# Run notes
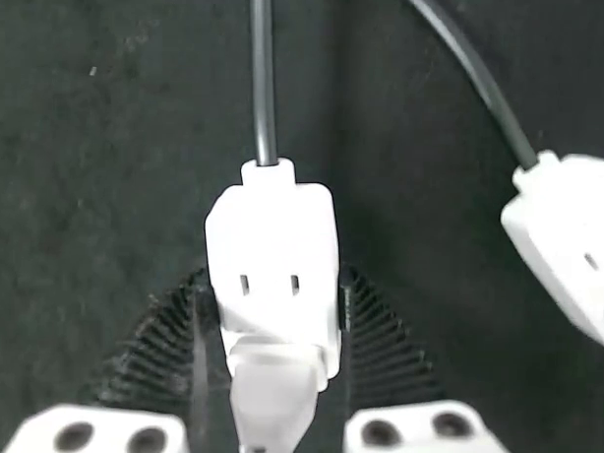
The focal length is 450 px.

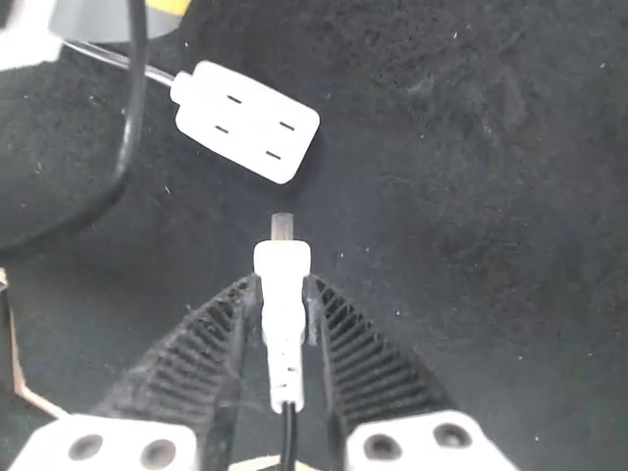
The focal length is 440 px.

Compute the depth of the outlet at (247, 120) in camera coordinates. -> Approximately 6.6 inches.
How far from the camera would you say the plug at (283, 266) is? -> Approximately 4.9 inches.
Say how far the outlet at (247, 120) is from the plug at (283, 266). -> Approximately 2.7 inches.
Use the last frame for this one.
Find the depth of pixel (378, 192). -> Approximately 7.4 inches.
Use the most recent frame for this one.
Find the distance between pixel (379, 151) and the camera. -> Approximately 7.2 inches.
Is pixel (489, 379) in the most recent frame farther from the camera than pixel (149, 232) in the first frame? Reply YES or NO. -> YES.
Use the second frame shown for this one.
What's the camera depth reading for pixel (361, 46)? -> Approximately 6.8 inches.
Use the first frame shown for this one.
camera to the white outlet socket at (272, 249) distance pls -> Approximately 4.1 inches.
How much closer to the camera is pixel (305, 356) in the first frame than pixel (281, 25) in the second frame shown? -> 2.4 inches.
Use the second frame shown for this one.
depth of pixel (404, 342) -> Approximately 8.1 inches.
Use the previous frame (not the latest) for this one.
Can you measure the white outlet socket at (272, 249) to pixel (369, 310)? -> Approximately 1.1 inches.
